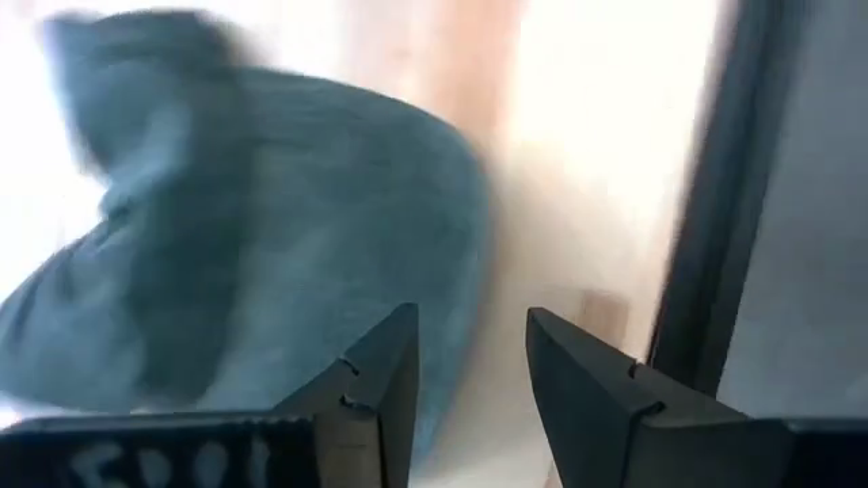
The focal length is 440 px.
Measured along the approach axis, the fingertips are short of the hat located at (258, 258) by 51 millimetres.
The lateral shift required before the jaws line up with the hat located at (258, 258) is 75 millimetres to the left.
